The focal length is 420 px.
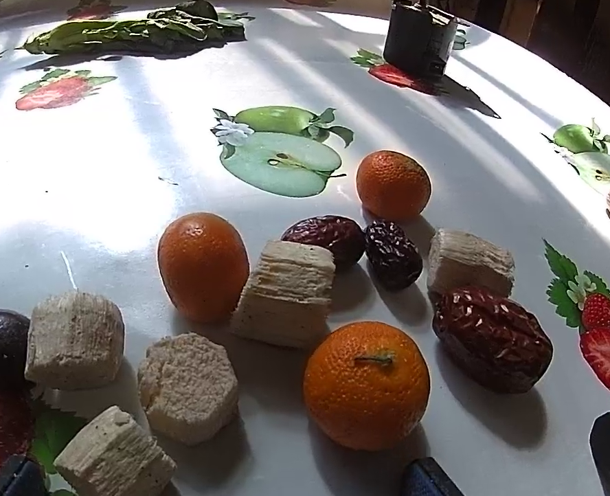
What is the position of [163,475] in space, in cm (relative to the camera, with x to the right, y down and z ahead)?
(-3.3, 5.4, 8.6)

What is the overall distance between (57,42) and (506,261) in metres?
0.372

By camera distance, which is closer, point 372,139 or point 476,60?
point 372,139

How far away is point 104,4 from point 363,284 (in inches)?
20.00

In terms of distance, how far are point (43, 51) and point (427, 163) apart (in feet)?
1.076

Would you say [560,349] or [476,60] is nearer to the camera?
[560,349]

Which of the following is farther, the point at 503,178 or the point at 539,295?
the point at 503,178

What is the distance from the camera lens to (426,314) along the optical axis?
6.00 inches

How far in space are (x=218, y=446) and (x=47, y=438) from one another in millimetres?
52

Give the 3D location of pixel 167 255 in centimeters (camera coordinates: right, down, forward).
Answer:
(-4.0, 0.2, 12.0)

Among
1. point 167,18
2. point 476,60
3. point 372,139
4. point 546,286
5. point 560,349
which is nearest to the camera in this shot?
point 560,349

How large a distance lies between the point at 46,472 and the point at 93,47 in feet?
1.152

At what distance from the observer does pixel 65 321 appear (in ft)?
0.314

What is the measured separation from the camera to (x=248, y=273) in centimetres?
12.5

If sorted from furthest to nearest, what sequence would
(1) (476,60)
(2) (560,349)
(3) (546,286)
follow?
(1) (476,60) → (3) (546,286) → (2) (560,349)

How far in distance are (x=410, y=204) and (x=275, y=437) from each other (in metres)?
0.110

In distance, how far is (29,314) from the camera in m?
0.124

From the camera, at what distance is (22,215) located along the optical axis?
0.158 m

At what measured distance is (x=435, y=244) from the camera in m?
0.152

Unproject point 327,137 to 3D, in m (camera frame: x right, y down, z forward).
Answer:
(0.014, -0.062, 0.231)

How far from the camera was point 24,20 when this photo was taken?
0.410 metres

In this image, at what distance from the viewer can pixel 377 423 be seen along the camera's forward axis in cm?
9.7

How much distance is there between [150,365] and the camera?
0.103 m
